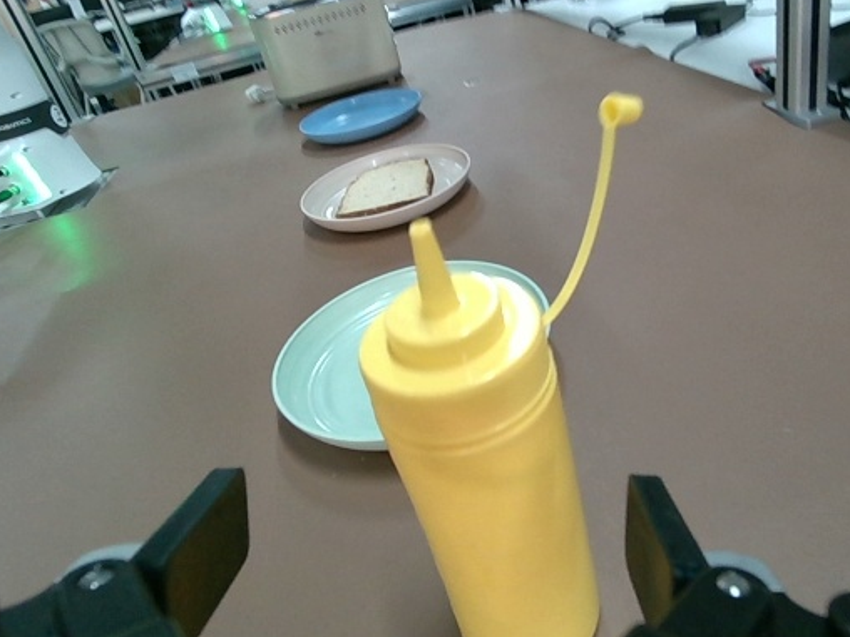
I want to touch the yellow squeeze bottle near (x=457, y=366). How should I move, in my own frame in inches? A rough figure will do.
Head 0 in right, 1 in up and 1 in forward.
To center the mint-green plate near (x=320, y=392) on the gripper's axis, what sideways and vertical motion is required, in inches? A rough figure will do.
Aligning the claw with the mint-green plate near (x=320, y=392) in the gripper's frame takes 4 in left and 3 in down.
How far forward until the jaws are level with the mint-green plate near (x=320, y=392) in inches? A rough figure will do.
About 11 in, forward only.
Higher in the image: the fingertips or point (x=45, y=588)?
In the image, the fingertips appear higher than point (x=45, y=588).
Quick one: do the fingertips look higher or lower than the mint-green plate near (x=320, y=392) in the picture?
In the picture, the fingertips appear lower than the mint-green plate near (x=320, y=392).
